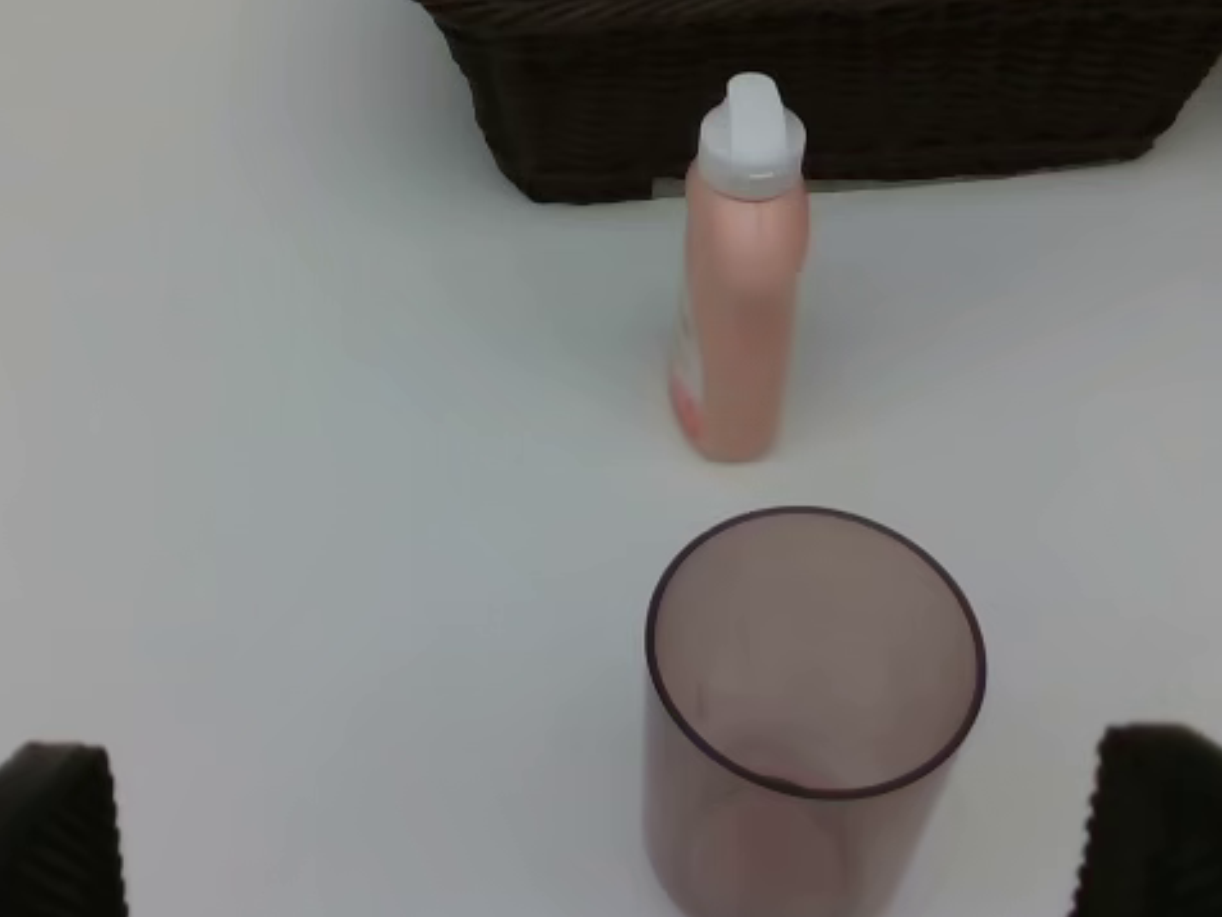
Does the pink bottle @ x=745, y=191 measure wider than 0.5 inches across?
yes

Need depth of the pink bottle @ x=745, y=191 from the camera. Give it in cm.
40.7 centimeters

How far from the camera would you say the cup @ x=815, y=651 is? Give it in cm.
37.0 centimeters

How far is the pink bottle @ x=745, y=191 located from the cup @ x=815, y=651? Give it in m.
0.121 meters

